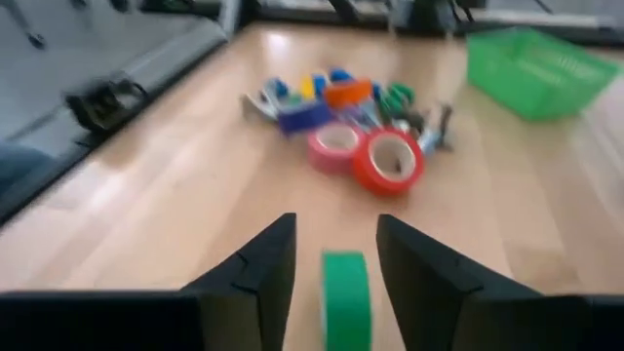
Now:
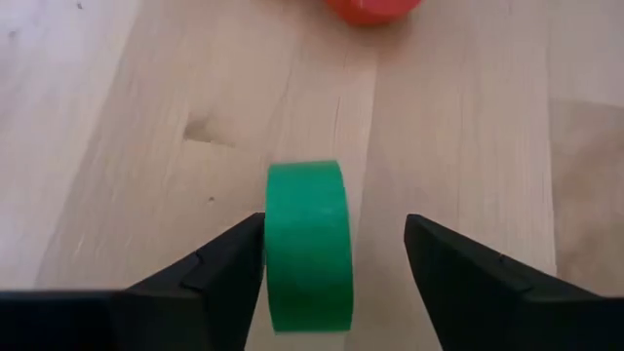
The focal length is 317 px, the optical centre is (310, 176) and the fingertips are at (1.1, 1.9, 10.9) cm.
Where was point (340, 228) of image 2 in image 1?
[363, 282]
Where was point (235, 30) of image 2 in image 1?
[303, 193]
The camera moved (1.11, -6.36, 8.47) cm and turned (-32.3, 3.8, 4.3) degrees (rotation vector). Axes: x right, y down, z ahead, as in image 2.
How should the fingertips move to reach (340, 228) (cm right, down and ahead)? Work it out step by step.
In image 1: (363, 282)
Lens distortion: small
With the camera's turn undone = (363, 282) rotated by (32.3, -3.8, -4.3) degrees = (341, 95)
Disparity in y = 95 - 228 = -133 px
Pixels from centre = 95 - 176 = -81 px
Depth = (focal length * move down - pixels from centre * move ahead) / disparity = (317 * (-6.36) - (-81) * 8.47) / (-133) = (-2016.12 - (-686.07)) / (-133) = -1330.05 / (-133) = 10.0 cm
Right of the camera = (x - centre x) * depth / focal length = (340 - 310) * 10.0 / 317 = 0.9 cm
Down from the camera = (y - centre y) * depth / focal length = (228 - 176) * 10.0 / 317 = 1.6 cm
Offset = (right, down, depth) - fingertips = (0.9, 1.6, 10.0) - (1.1, 1.9, 10.9) = (-0.2, -0.3, -0.9) cm
Between the fingers? yes
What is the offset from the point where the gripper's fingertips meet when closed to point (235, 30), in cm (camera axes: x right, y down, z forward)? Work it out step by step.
In image 1: (303, 193)
Lens distortion: small
With the camera's turn undone = (303, 193) rotated by (32.3, -3.8, -4.3) degrees = (273, 0)
Disparity in x = 273 - 235 = 38 px
Pixels from centre = 273 - 310 = -37 px
Depth = (focal length * move right - pixels from centre * move ahead) / disparity = (317 * 1.11 - (-37) * 8.47) / 38 = (351.87 - (-313.39)) / 38 = 665.26 / 38 = 17.5 cm
Right of the camera = (x - centre x) * depth / focal length = (235 - 310) * 17.5 / 317 = -4.1 cm
Down from the camera = (y - centre y) * depth / focal length = (30 - 176) * 17.5 / 317 = -8.1 cm
Offset = (right, down, depth) - fingertips = (-4.1, -8.1, 17.5) - (1.1, 1.9, 10.9) = (-5.2, -10.0, 6.6) cm
Between the fingers? no
